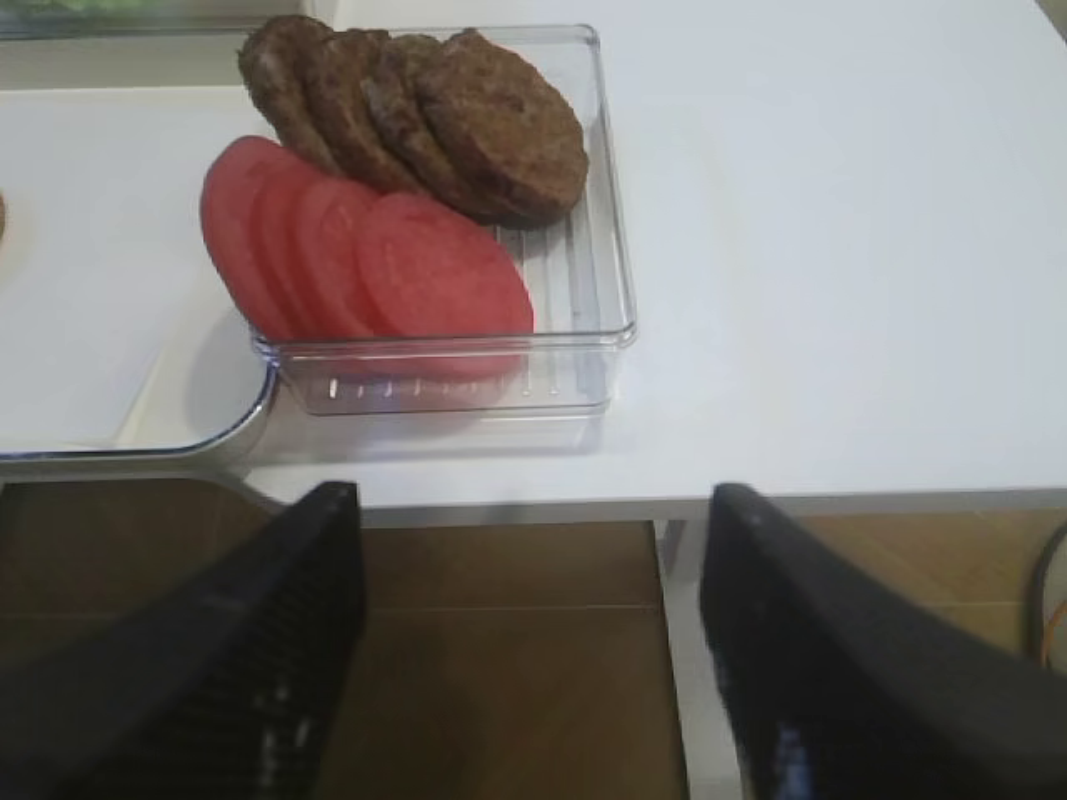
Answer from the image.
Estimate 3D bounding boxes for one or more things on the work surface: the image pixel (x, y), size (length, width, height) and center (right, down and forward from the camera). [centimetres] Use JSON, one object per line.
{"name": "clear plastic container", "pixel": [574, 270], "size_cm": [21.5, 11.3, 5.2], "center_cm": [-0.2, -7.3, 34.0]}

